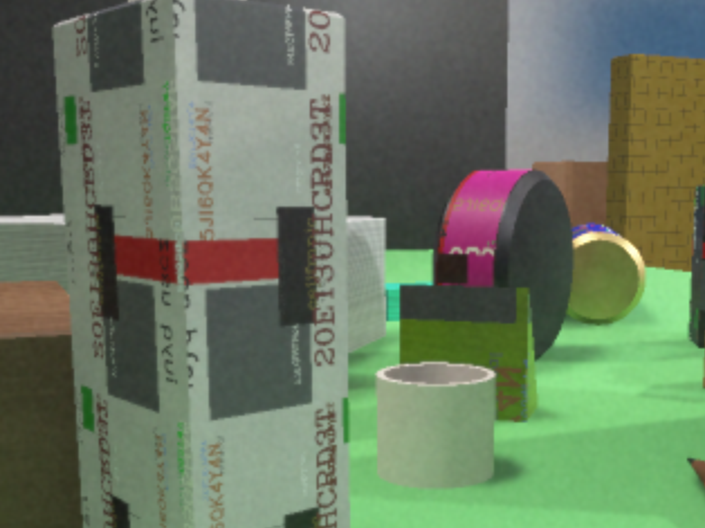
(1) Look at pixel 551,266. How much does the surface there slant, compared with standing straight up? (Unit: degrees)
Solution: 0
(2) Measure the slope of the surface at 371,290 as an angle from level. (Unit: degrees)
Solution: 90
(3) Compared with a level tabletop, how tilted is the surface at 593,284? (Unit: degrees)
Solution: 90
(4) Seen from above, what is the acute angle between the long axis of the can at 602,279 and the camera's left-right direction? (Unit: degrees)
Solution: 79
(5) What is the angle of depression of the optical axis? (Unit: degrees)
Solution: 4
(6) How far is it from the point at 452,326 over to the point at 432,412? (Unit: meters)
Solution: 0.08
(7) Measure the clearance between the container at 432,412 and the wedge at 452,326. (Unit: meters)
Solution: 0.05
